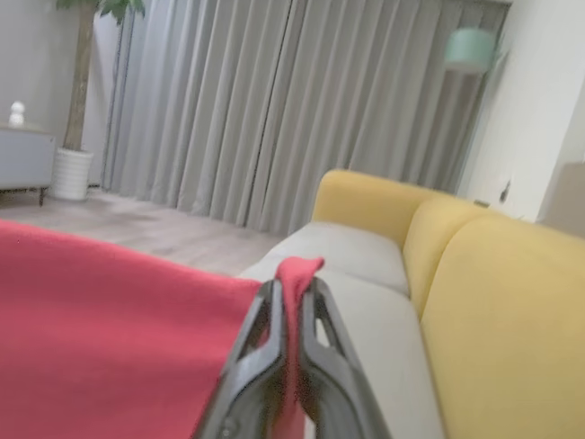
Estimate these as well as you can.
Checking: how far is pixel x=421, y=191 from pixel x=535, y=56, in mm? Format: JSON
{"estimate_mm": 887}
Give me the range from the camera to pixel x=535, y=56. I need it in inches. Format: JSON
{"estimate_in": 87.1}
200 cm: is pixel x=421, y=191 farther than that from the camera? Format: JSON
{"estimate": true}
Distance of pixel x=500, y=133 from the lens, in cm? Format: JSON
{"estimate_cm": 247.4}
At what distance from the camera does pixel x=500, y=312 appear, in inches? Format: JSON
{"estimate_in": 28.9}
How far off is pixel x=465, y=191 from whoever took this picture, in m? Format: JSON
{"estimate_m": 3.132}
